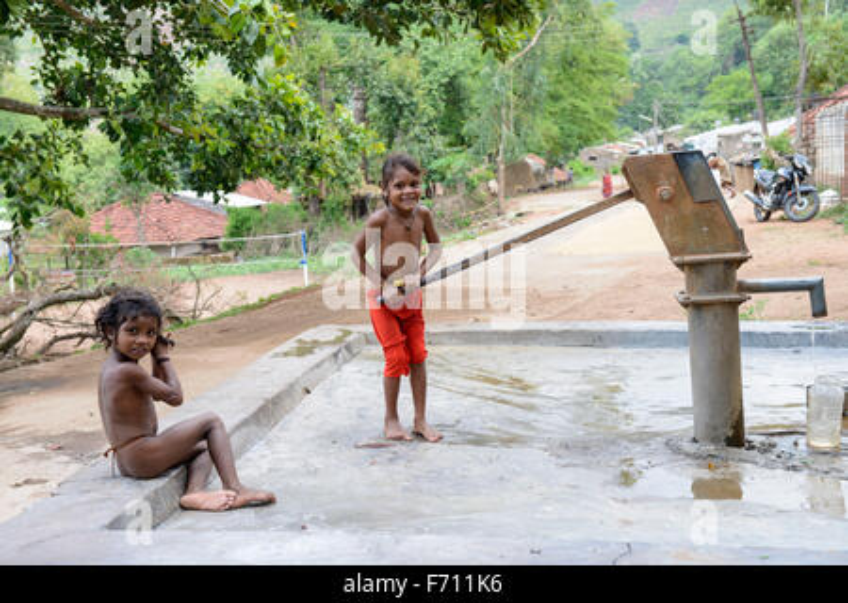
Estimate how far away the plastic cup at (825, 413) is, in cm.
339.3
